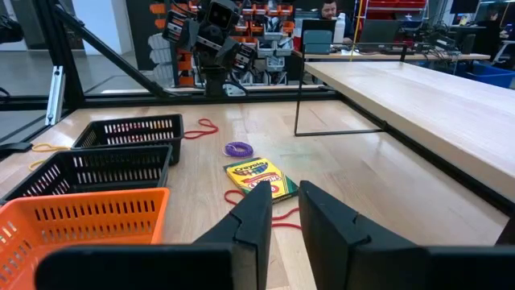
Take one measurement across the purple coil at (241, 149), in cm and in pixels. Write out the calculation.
Actual span ≈ 5.1 cm
Edges: (224, 149), (253, 149)
Span in pixels = 253 - 224 = 29 px
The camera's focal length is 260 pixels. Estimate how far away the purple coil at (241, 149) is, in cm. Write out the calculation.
Depth = focal length · actual span / span in pixels = 260 · 5.1 / 29 = 45.7 cm
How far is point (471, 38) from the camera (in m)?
2.47
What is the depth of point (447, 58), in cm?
235.9
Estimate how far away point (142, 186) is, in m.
0.37
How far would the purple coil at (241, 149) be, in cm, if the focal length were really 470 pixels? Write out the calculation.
Depth = focal length · actual span / span in pixels = 470 · 5.1 / 29 = 82.7 cm
